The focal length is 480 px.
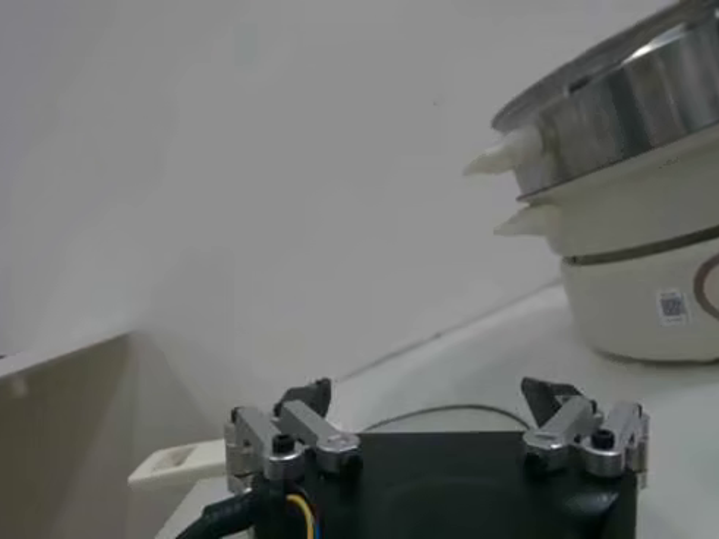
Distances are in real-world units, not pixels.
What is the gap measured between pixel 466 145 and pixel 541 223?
362mm

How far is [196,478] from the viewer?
319 mm

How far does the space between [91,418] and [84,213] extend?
0.305m

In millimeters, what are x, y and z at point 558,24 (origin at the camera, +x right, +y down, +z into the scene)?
(285, -350, 670)

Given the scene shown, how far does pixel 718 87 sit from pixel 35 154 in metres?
0.799

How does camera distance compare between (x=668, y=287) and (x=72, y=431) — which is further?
(x=72, y=431)

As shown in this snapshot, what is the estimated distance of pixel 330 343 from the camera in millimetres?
733

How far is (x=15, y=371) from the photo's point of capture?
0.504m

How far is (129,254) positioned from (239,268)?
15.8 centimetres

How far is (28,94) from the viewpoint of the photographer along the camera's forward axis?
0.703m

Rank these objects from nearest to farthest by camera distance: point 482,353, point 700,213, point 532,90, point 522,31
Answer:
point 700,213
point 532,90
point 482,353
point 522,31

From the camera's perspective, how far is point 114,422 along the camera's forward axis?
0.753 meters

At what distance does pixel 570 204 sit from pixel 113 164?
24.87 inches

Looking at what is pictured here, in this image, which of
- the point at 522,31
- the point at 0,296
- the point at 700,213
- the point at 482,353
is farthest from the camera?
the point at 0,296

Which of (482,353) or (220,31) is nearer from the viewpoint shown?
(482,353)

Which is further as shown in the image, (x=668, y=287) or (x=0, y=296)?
(x=0, y=296)

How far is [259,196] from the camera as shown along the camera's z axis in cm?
71.0

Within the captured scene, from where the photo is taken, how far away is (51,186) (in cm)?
71.7

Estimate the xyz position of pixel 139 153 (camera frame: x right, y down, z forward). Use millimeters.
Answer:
(-307, -164, 708)

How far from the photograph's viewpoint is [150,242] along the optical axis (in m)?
0.722

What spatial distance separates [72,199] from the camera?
28.29 inches

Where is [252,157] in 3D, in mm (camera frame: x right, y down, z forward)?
(-150, -159, 704)

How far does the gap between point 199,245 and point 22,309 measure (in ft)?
0.904
